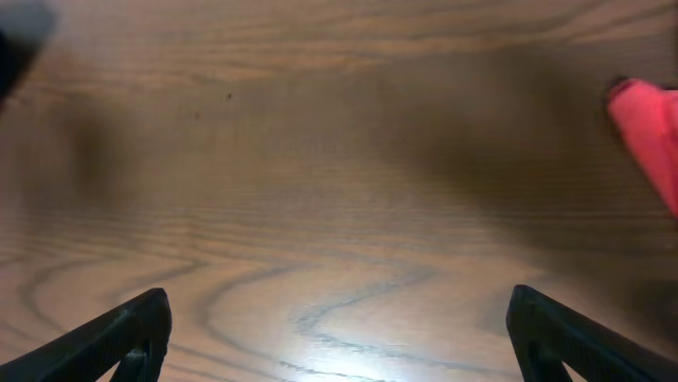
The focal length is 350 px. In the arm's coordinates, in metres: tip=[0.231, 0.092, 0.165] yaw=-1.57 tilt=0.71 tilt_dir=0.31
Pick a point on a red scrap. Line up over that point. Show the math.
Red scrap: pixel (646, 132)
Where the gripper would land: (395, 290)
Gap right in the image ≈ 0.177 m
Gap up in the image ≈ 0.108 m
Image right, in the arm's axes = (cos(yaw), sin(yaw)) = (cos(-1.57), sin(-1.57)) = (0.001, -1.000)
Image up, in the arm's axes = (-sin(yaw), cos(yaw)) = (1.000, 0.001)
Move = gap right × image right + gap up × image up = 0.177 × (0.001, -1.000) + 0.108 × (1.000, 0.001) = (0.108, -0.177) m
Target = tip + move = (0.231, 0.092) + (0.108, -0.177) = (0.339, -0.085) m
Distance to move = √(0.108² + (-0.177)²) = 0.207 m
Lined up before the move (within 0.02 m)? 0.207 ≥ 0.02, so no
